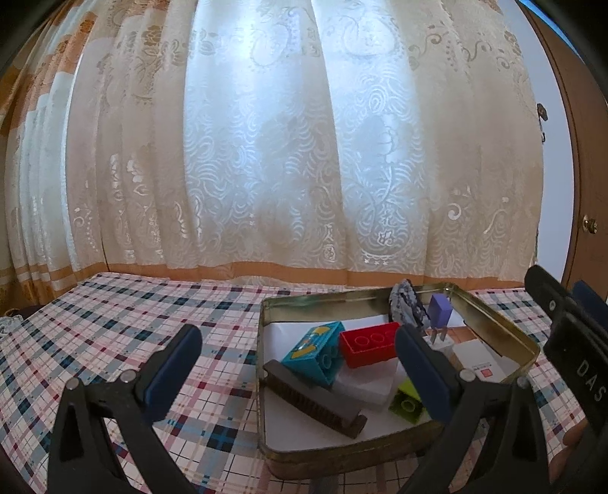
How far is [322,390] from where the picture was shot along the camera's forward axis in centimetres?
16.3

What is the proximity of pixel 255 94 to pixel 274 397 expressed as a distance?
45.2cm

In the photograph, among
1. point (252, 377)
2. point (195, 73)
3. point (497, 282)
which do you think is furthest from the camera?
point (497, 282)

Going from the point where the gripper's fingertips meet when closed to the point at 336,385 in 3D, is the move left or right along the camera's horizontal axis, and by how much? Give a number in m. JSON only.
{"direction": "right", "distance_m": 0.034}

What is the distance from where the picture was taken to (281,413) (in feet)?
0.543

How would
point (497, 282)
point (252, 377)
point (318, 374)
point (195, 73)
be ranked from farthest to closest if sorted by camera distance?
point (497, 282) → point (195, 73) → point (252, 377) → point (318, 374)

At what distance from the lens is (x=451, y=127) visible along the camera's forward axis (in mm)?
284

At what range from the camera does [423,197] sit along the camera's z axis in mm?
330

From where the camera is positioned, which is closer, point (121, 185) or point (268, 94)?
point (268, 94)

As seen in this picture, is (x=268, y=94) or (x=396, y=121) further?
(x=268, y=94)

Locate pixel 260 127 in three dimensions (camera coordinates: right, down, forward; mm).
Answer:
(-65, -234, 357)

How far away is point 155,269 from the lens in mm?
447

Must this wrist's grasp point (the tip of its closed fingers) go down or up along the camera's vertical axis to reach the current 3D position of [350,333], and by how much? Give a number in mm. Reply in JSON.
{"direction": "down", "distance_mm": 32}

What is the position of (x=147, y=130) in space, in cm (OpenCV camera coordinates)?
(-29.9, -25.9, 33.9)

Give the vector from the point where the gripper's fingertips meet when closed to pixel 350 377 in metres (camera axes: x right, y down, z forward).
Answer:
(0.046, 0.067, 0.050)

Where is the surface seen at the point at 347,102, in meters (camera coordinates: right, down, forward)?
(0.078, -0.248, 0.299)

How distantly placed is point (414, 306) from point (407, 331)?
0.620 feet

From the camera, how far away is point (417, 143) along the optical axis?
0.296m

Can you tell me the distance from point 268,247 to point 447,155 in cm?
36.3

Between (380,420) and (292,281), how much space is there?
29.9 centimetres

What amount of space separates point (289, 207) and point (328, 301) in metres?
0.172

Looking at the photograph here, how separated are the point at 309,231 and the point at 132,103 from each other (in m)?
0.473

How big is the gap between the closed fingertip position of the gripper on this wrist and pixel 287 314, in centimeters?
15.6

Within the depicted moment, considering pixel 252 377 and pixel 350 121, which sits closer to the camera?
pixel 252 377

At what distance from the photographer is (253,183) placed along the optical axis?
1.304ft

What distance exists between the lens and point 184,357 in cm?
8.2

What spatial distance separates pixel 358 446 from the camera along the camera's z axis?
97mm
